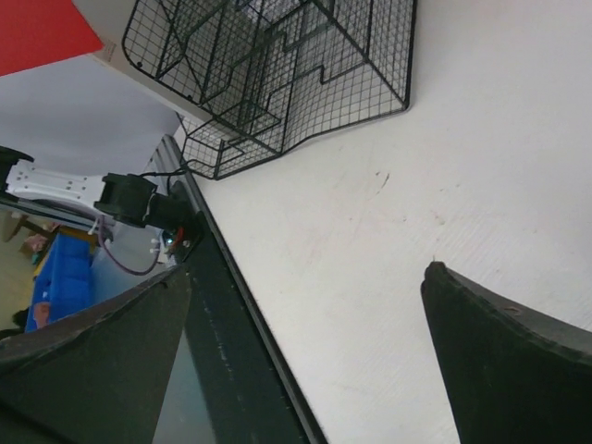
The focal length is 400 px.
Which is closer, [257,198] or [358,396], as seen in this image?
[358,396]

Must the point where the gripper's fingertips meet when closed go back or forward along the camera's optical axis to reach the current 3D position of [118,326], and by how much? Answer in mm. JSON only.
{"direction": "back", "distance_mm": 55}

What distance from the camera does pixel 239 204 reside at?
655 mm

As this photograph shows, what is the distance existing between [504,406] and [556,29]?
390 millimetres

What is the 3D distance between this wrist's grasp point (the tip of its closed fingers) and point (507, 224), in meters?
0.257

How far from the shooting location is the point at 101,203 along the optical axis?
0.661 meters

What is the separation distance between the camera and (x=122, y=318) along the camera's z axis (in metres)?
0.097

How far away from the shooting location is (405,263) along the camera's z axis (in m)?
0.396

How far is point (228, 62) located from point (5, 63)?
1.380ft

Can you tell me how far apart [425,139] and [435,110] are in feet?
0.109

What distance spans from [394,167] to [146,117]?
71.0 cm

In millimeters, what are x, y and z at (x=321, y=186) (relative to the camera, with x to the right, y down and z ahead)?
(32, -48, 523)

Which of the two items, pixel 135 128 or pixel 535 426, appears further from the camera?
pixel 135 128

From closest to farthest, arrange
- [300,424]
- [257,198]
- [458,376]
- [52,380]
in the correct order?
[52,380] < [458,376] < [300,424] < [257,198]

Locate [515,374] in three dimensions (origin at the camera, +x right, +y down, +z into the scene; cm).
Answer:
(4.6, 3.2, 8.1)

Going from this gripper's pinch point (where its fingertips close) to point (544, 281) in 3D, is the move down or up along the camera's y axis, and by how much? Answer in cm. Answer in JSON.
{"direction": "down", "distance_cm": 2.8}

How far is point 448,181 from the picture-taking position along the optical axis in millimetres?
388

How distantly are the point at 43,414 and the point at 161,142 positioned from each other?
99.6cm

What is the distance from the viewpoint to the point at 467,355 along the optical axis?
10.5cm

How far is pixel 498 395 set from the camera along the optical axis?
8.9cm

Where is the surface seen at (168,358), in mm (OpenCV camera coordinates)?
(-41, 44, 128)

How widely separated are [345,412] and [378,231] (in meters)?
0.189

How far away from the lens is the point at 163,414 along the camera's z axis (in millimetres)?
638

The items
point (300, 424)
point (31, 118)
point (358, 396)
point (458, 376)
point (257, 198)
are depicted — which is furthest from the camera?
point (31, 118)

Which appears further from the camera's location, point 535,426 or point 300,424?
point 300,424

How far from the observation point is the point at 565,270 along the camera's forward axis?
0.956 ft

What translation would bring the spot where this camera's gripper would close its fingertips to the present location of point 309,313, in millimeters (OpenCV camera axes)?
(13, 90, 324)
